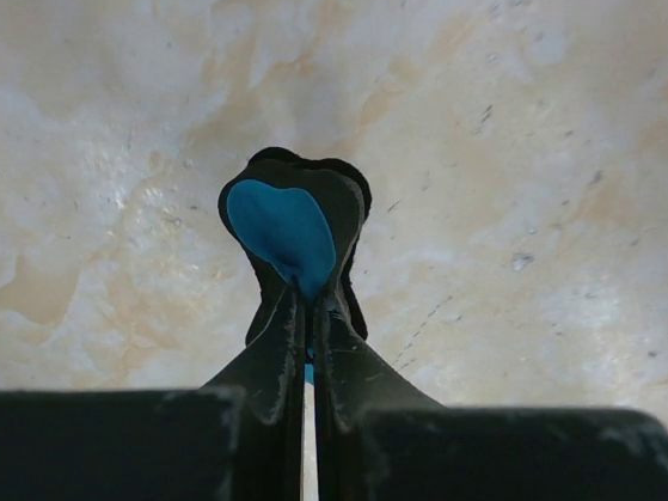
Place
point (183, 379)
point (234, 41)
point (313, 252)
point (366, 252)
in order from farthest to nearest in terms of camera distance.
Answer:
point (183, 379), point (366, 252), point (234, 41), point (313, 252)

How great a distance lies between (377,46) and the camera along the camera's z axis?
0.17 m

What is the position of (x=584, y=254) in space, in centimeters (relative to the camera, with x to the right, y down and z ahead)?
(10.5, 0.1, 22.0)

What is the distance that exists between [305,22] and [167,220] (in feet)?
0.29

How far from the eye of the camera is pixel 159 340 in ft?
0.73

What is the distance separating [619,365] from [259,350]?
21.8 centimetres

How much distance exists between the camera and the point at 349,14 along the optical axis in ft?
0.55

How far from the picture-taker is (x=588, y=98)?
0.19 meters

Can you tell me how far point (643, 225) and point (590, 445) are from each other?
0.22 m

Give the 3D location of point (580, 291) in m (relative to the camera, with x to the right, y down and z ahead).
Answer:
(0.107, 0.018, 0.230)

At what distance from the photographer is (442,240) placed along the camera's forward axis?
0.695 feet

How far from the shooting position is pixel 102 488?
3.0cm

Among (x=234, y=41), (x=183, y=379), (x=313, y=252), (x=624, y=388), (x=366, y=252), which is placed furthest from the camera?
(x=624, y=388)

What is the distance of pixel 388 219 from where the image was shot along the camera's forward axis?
8.09 inches

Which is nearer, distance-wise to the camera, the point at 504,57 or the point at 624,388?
the point at 504,57

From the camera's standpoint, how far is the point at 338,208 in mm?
125

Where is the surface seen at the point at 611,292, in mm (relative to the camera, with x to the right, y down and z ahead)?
(121, 18, 231)

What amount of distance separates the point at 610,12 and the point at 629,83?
0.089 ft

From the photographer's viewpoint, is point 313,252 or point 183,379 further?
point 183,379

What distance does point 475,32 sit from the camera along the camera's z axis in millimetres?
175

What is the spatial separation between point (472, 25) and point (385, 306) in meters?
0.12

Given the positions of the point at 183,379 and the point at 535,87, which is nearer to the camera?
the point at 535,87

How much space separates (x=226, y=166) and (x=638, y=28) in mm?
153
